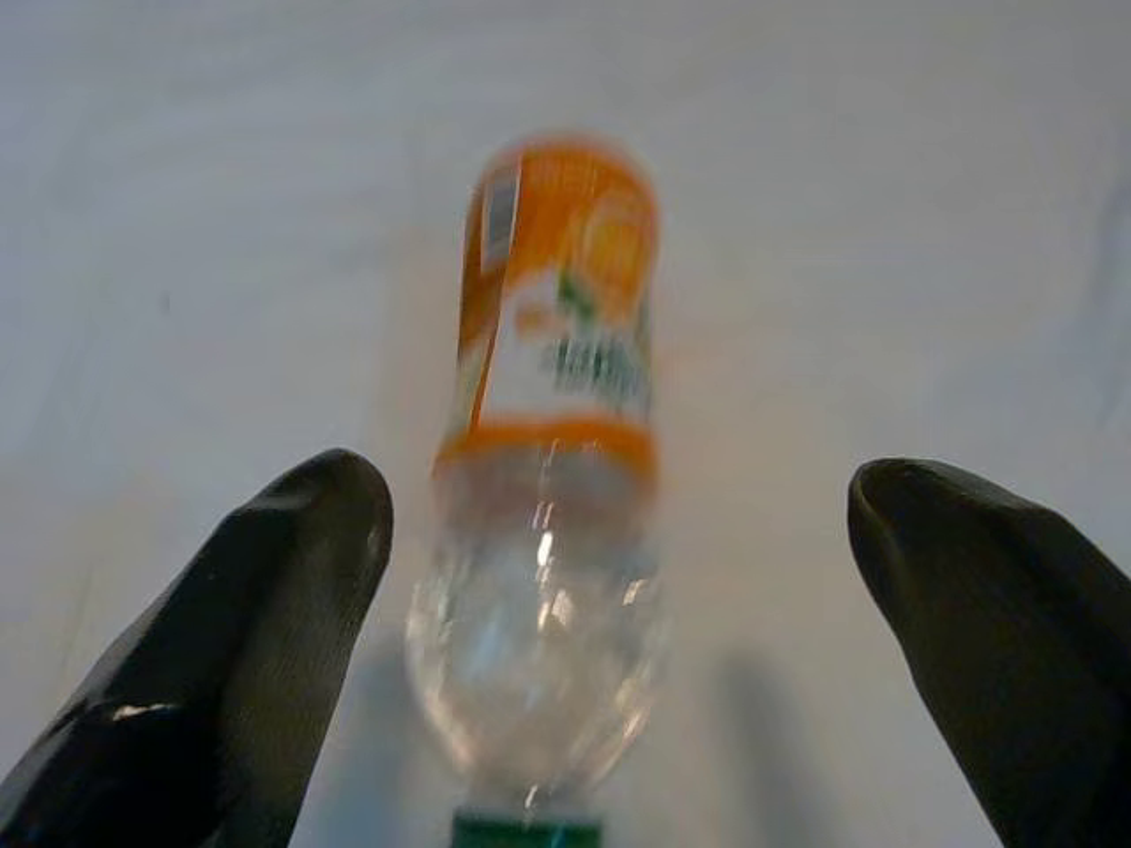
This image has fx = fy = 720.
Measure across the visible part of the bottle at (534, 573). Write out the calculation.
Real span ≈ 14.8 cm
Endpoints: (534, 142), (534, 806)
Apparent span = 806 − 142 = 664 px
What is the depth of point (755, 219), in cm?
25.0
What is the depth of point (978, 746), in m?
0.076
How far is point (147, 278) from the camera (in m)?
0.203
